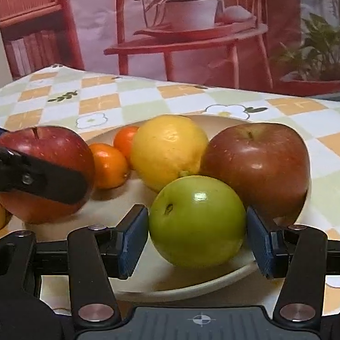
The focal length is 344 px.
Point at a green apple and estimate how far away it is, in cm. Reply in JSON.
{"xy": [197, 220], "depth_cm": 13.0}
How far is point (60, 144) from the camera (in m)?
0.18
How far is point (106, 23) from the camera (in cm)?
84.7
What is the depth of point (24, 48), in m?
0.81
